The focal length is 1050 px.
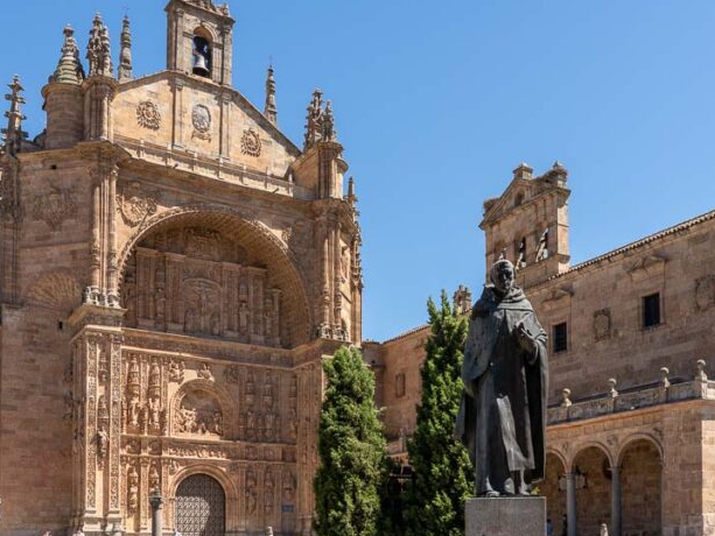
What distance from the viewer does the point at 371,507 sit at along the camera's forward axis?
2464 cm

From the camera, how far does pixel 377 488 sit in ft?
82.4

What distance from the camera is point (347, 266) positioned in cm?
4621

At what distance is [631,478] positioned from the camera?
34519 mm

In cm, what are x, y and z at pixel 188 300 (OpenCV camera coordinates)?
(-692, 132, 4340)

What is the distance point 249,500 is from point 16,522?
923 cm

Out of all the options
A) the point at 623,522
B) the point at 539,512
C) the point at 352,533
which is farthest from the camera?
the point at 623,522

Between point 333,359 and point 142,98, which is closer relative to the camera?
point 333,359

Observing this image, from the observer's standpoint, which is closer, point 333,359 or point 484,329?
point 484,329

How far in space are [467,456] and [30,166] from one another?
75.5ft

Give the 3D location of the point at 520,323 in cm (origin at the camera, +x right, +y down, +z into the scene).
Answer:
(173, 59, 1105)

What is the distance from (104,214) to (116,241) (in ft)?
3.71

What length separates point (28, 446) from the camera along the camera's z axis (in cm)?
3786

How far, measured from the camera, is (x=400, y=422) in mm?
51497

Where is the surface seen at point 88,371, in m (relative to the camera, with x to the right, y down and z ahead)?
(-9.43, 3.63, 37.23)

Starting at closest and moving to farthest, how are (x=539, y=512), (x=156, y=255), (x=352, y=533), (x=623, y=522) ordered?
(x=539, y=512), (x=352, y=533), (x=623, y=522), (x=156, y=255)

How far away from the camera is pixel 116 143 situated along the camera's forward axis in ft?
131

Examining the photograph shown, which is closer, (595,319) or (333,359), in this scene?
(333,359)

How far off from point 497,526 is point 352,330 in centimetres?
3648

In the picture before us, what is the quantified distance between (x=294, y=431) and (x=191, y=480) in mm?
4697

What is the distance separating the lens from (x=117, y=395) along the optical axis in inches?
1492

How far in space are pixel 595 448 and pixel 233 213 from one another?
1747cm

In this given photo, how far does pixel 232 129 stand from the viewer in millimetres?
44878
